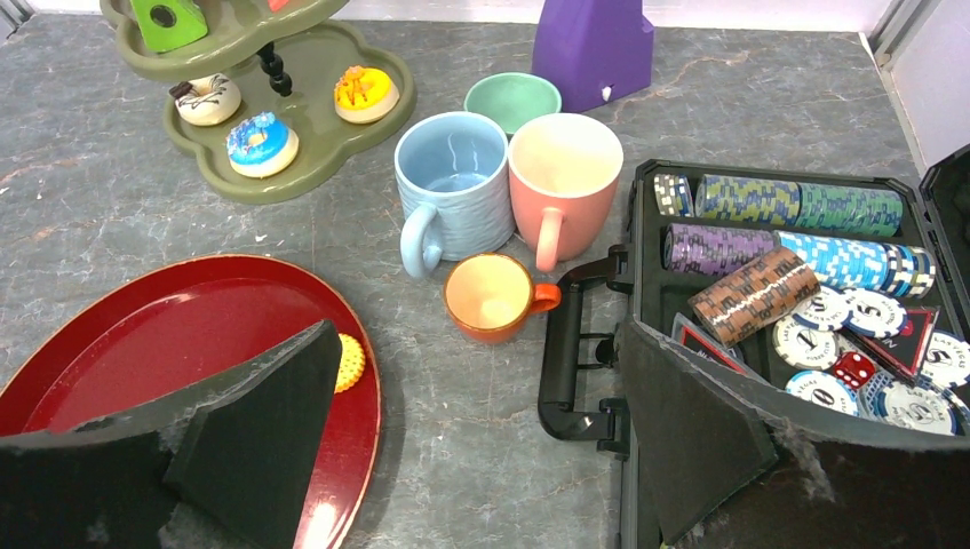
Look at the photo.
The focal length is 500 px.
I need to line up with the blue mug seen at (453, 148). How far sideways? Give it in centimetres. Left 2.4 centimetres.
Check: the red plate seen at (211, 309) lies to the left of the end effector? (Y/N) Y.
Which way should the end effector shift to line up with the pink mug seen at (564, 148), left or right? Right.
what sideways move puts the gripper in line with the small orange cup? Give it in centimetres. Right 0.9 centimetres.
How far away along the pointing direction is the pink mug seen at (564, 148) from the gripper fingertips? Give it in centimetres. 23.4 centimetres.
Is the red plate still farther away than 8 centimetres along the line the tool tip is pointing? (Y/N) Y.
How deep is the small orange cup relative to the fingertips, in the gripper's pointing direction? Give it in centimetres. 13.4 centimetres.
